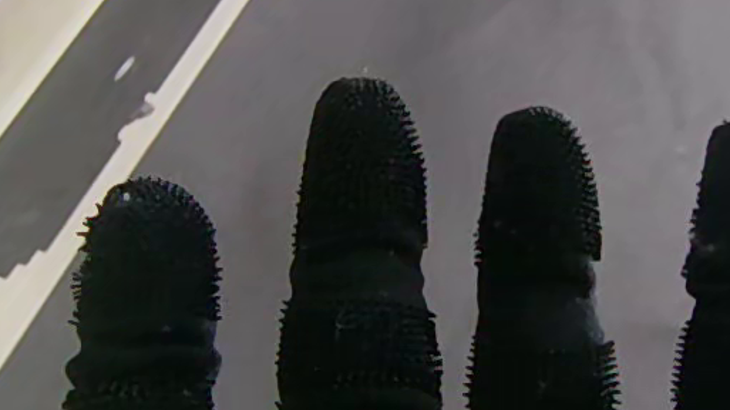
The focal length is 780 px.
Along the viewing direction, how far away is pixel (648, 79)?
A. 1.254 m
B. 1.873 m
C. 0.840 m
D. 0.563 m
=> D
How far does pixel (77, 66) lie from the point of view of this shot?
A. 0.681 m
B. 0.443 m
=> B
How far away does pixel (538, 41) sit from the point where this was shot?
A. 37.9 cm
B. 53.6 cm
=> B
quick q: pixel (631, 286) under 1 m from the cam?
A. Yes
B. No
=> A
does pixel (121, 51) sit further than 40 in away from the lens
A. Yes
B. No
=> B
